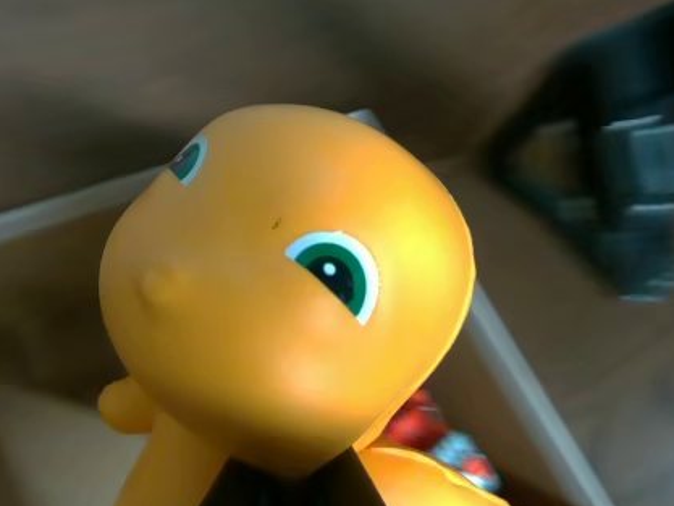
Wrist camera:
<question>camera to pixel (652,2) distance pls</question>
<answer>583 mm</answer>
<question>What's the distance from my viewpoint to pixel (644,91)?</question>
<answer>124 mm</answer>
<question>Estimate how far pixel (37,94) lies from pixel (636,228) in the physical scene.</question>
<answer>297 mm</answer>
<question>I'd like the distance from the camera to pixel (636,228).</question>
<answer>137 mm</answer>
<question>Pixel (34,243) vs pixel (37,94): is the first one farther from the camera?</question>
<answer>no</answer>
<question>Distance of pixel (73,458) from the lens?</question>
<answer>223 mm</answer>
